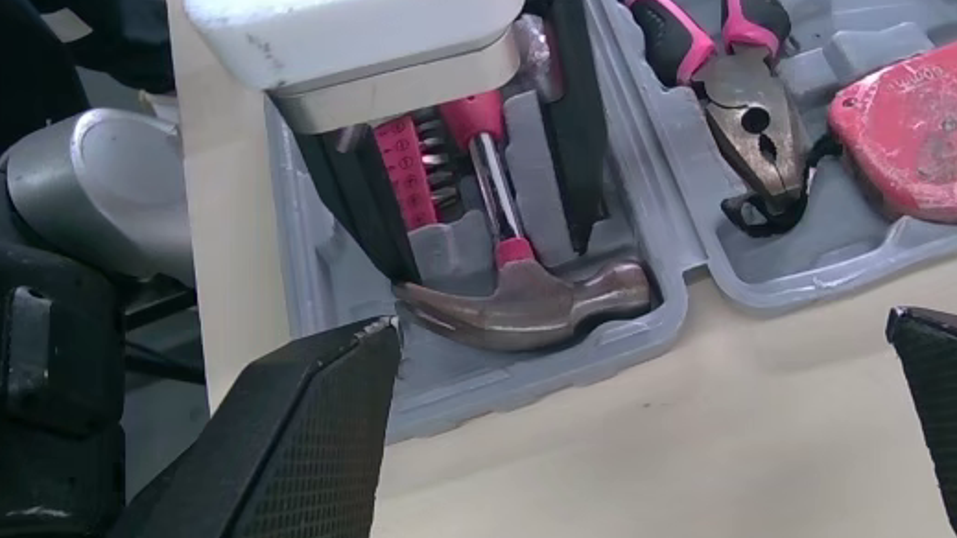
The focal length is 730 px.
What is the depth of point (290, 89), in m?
0.110
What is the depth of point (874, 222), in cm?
21.6
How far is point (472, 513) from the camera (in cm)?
20.5
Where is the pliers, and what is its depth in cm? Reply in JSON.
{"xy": [751, 115], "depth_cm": 22.9}
